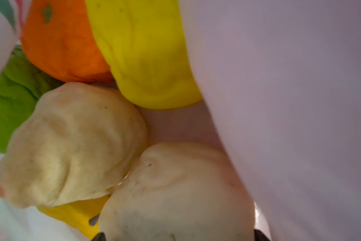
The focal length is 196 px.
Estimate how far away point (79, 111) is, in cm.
9.8
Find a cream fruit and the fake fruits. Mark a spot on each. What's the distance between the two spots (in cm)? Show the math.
Cream fruit: at (179, 212), depth ≈ 8.2 cm
Fake fruits: at (73, 143), depth ≈ 9.5 cm
Offset across the image ≈ 5.8 cm
Depth offset = 9.5 - 8.2 = 1.3 cm
Total distance = sqrt(offset across the image^2 + depth offset^2) = sqrt(5.8^2 + 1.3^2) = 5.9 cm
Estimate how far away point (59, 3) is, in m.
0.10
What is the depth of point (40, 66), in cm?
11.5
